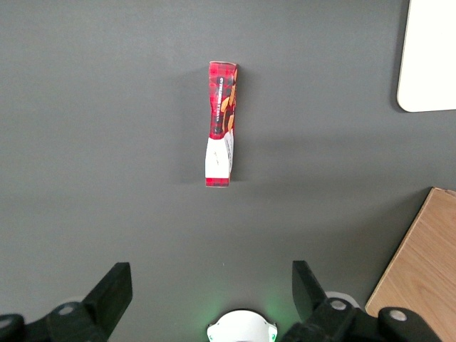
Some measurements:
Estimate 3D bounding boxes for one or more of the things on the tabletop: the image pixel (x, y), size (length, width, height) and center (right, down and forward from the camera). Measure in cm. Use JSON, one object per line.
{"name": "red snack packet", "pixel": [222, 75], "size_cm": [20.3, 4.5, 10.5], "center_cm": [-1.1, -8.4, 50.0]}

